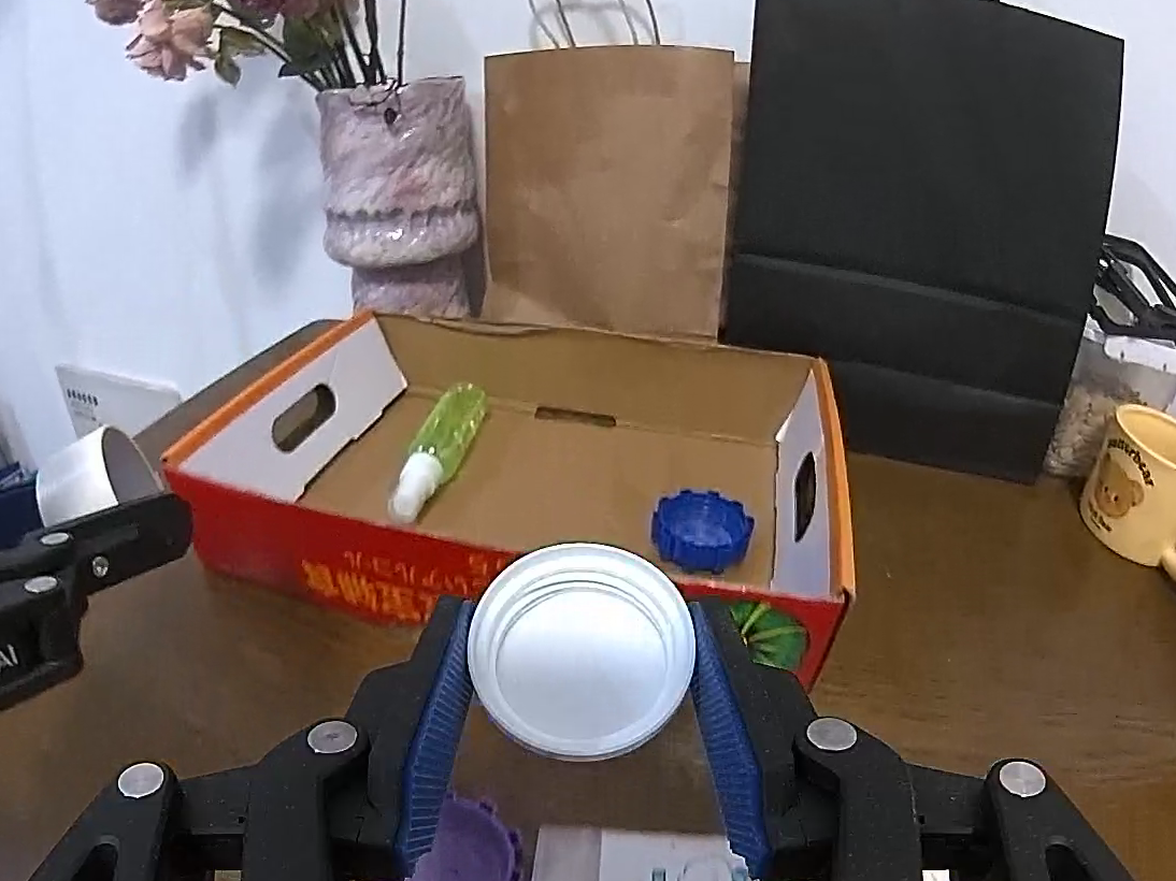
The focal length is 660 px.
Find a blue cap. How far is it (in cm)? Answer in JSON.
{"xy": [701, 531], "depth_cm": 32.7}
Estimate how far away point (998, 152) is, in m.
0.316
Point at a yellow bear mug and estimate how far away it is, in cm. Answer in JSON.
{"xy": [1149, 491], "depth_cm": 29.7}
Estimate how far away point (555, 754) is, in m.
0.101
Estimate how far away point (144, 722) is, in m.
0.228
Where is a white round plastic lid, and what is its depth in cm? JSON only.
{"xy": [582, 637], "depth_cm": 10.9}
